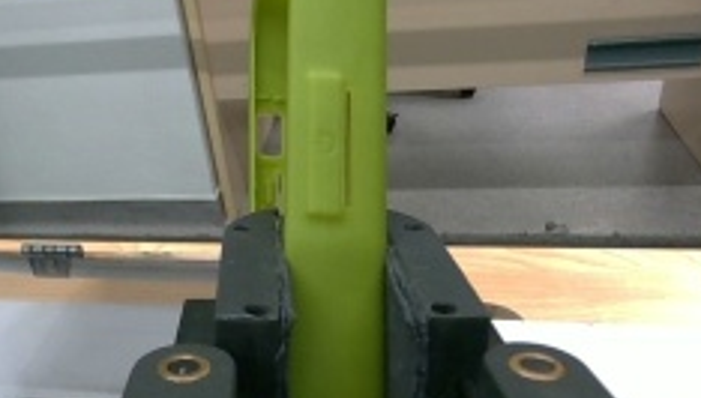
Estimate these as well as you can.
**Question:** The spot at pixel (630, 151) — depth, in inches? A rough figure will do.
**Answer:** about 71 inches

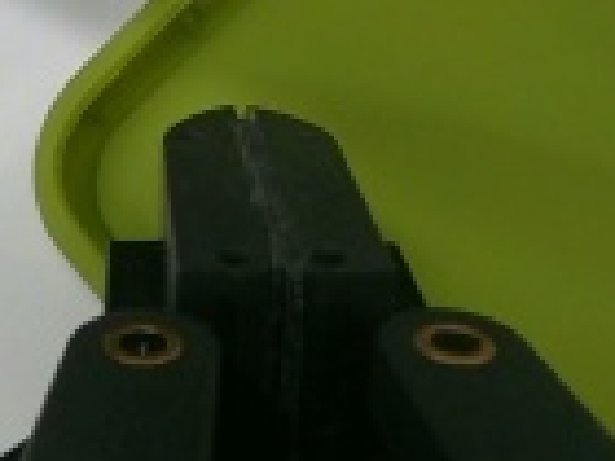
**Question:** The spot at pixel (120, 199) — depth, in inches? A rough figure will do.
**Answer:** about 4 inches

